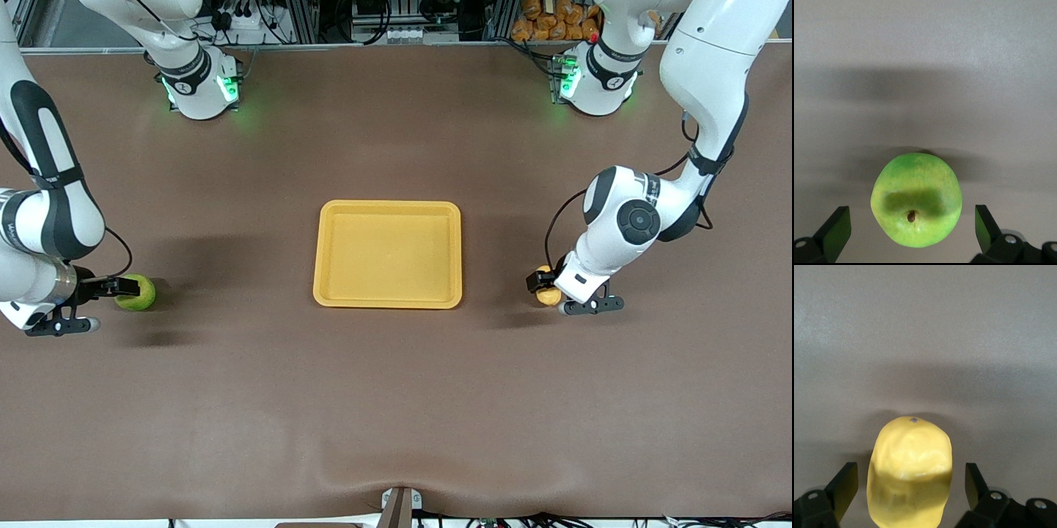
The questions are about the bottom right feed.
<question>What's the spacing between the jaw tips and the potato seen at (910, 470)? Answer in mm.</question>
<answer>44</answer>
